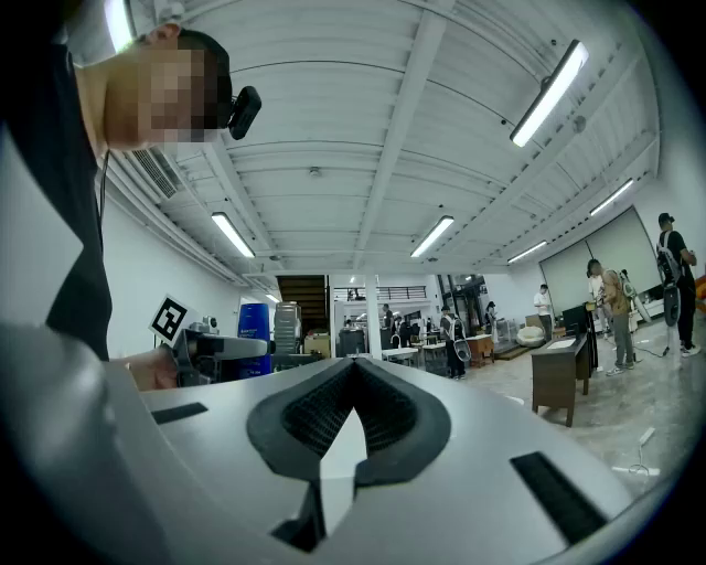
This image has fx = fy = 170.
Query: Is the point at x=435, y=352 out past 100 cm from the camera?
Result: yep
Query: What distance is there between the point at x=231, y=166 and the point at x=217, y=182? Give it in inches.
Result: 15.3
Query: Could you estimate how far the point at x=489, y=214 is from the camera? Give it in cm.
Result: 218.7
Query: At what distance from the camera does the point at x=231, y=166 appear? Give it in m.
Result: 1.378
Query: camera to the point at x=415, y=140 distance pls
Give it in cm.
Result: 134.5
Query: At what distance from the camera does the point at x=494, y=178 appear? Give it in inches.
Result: 64.9
